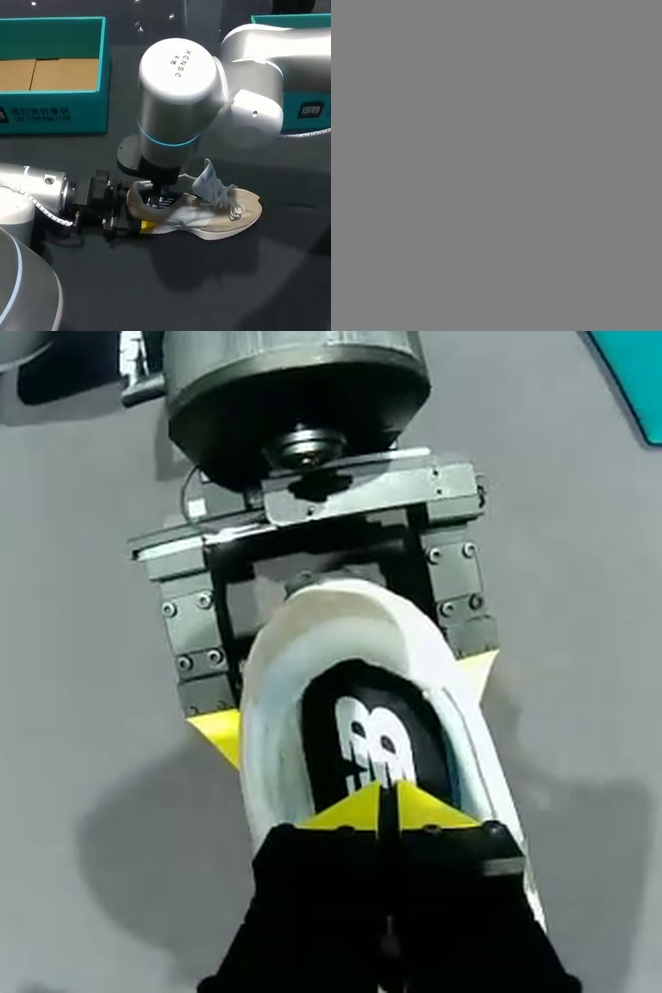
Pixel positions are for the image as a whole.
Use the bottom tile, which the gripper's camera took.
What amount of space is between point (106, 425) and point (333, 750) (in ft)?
0.75

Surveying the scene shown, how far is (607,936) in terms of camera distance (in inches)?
7.96

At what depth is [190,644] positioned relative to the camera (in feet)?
0.50

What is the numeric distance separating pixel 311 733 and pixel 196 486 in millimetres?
144

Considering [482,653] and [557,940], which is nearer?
[482,653]

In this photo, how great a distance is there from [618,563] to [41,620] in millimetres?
340

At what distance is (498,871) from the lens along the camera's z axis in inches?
2.81

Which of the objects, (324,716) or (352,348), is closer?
(352,348)

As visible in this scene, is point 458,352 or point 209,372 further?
point 458,352

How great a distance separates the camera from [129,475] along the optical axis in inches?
8.22

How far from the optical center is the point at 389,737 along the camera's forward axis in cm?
15.7

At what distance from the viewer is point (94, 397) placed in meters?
0.21

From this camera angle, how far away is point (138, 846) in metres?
0.20

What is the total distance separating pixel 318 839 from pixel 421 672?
0.168 feet

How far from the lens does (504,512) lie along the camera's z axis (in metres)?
0.21

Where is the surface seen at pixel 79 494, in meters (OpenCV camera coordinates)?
(-0.150, -0.092, 0.207)

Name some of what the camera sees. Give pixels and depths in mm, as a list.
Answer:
- dark insole [376,746]: 159 mm

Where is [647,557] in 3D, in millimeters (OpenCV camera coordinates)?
(199, -64, 214)
